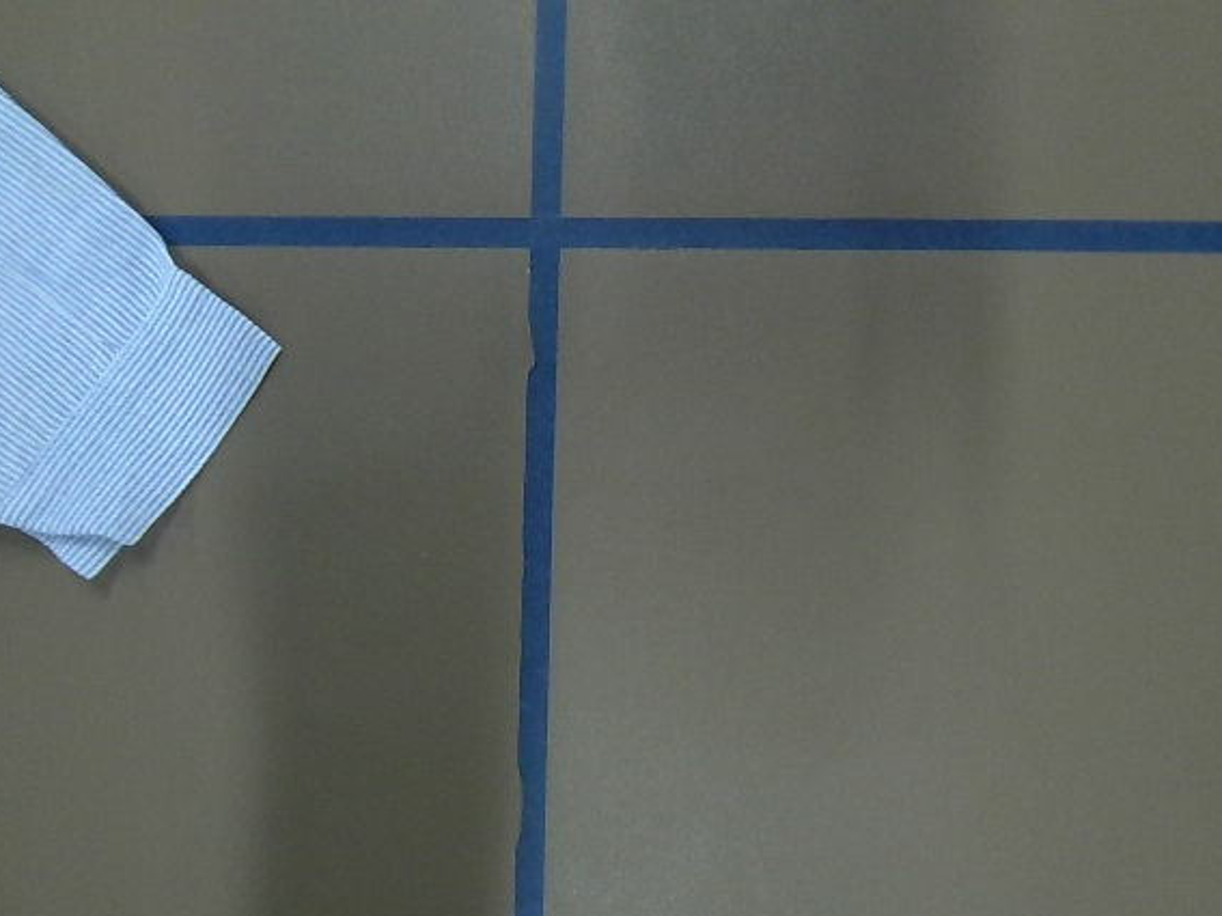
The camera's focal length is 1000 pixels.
**how wide the cuff is?**
Maybe 4.5 cm.

**Along its longest axis, how long is the cuff?**
Roughly 10.4 cm at its longest.

